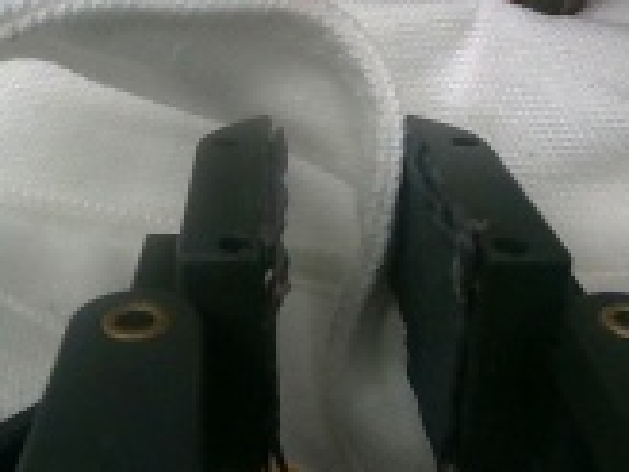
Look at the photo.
Question: What's the distance from my viewpoint to point 312,462?
Answer: The camera sees point 312,462 at a depth of 0.094 m.

Question: In this picture, how far from the camera is point 427,186?
Answer: The picture puts point 427,186 at a depth of 0.083 m.

Question: Tell me how far it is between point 339,132 and point 427,186.
Answer: Straight-line distance, point 339,132 to point 427,186: 0.015 m.

Question: Find the distance between point 285,136 and the camera.
Answer: The depth of point 285,136 is 0.096 m.

Question: What's the distance from my viewpoint to point 504,113?
Answer: From where the picture was taken, point 504,113 is about 0.098 m away.

Question: How far do you reckon point 186,109 is from point 504,113?
Answer: A string stretched from point 186,109 to point 504,113 would measure 0.037 m.

